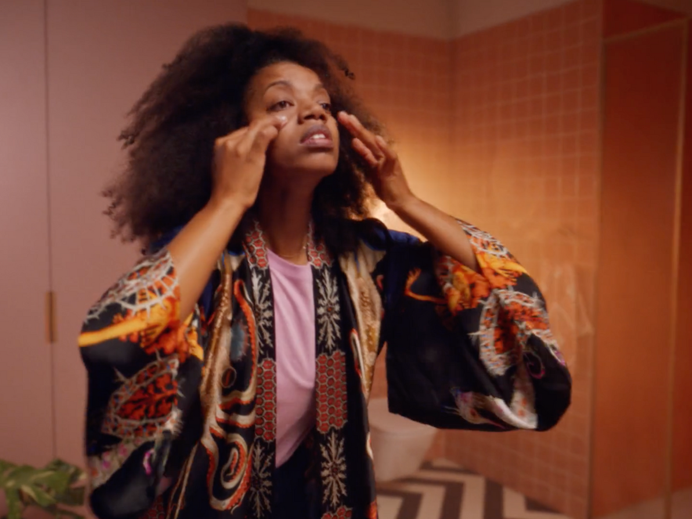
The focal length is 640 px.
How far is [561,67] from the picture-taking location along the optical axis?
242cm

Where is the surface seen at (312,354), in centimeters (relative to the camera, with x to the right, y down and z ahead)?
(-5, 13, 89)

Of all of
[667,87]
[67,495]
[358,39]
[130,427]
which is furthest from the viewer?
[358,39]

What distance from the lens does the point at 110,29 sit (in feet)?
6.97

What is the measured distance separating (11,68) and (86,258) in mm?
621

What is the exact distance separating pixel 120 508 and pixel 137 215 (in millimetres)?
389

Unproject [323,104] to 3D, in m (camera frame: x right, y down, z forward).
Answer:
(-0.03, -0.22, 0.92)

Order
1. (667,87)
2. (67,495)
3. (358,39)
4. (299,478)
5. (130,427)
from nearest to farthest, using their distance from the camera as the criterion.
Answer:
(130,427)
(299,478)
(67,495)
(667,87)
(358,39)

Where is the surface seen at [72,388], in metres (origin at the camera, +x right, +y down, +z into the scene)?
(-0.90, 0.43, 2.12)

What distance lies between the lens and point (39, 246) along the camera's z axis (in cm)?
204

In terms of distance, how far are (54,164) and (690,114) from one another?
88.9 inches

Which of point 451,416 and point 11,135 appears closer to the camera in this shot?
point 451,416

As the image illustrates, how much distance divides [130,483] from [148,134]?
51 centimetres

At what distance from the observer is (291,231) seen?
0.93 meters

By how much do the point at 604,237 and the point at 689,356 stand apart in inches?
25.8

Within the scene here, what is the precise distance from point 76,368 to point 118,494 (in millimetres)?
1554

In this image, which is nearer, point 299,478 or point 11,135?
point 299,478

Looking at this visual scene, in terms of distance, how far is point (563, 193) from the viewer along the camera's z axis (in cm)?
243

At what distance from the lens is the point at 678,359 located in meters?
2.45

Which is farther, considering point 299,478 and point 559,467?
point 559,467

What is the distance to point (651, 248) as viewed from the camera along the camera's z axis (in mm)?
2257

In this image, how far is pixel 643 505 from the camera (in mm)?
2337

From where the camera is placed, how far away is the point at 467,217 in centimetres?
294
